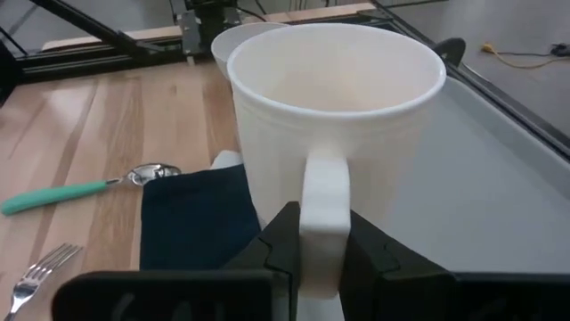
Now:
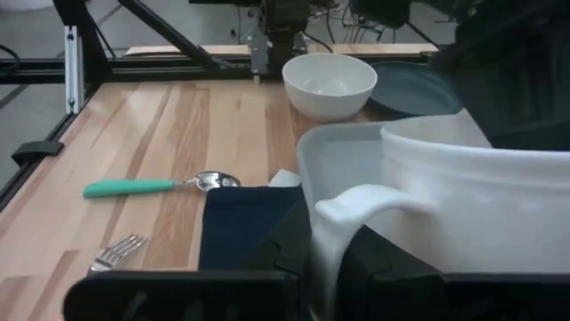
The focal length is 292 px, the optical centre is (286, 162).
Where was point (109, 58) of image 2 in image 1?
[19, 57]
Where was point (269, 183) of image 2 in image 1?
[211, 166]
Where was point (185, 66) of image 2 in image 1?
[109, 56]
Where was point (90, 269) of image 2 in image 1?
[15, 292]
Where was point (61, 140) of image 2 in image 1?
out of view
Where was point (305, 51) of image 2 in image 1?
[239, 24]
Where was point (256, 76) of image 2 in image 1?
[189, 57]
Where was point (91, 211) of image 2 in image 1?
[14, 228]
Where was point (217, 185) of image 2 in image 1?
[155, 176]
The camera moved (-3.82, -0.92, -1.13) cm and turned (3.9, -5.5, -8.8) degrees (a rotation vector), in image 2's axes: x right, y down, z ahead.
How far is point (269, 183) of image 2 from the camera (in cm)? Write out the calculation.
In image 1: (211, 166)
Lens distortion: small
With the camera's turn undone = (211, 166) rotated by (-3.9, 5.5, 8.8) degrees = (239, 176)
Disparity in x = 239 - 269 = -30 px
Pixels from centre = 239 - 286 = -47 px
Depth = (focal length · move right - pixels from centre · move ahead) / disparity = (292 · (-3.82) - (-47) · (-1.13)) / (-30) = (-1115.44 - 53.11) / (-30) = -1168.55 / (-30) = 39.0 cm
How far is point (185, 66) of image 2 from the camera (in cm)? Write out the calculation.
In image 1: (109, 56)
Lens distortion: small
With the camera's turn undone = (109, 56) rotated by (-3.9, 5.5, 8.8) degrees = (164, 61)
Disparity in x = 164 - 185 = -21 px
Pixels from centre = 164 - 286 = -122 px
Depth = (focal length · move right - pixels from centre · move ahead) / disparity = (292 · (-3.82) - (-122) · (-1.13)) / (-21) = (-1115.44 - 137.86) / (-21) = -1253.3 / (-21) = 59.7 cm
